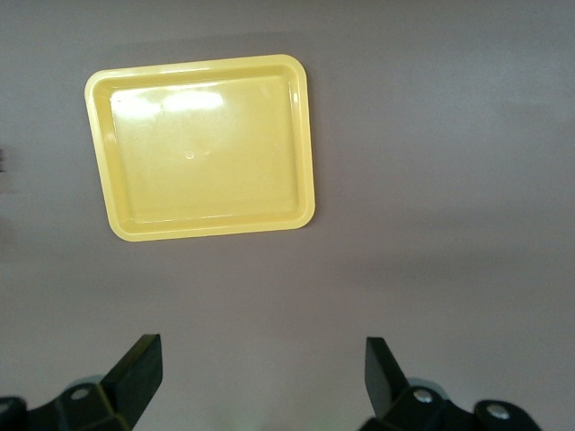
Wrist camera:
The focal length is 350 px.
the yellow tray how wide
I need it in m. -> 0.332 meters.
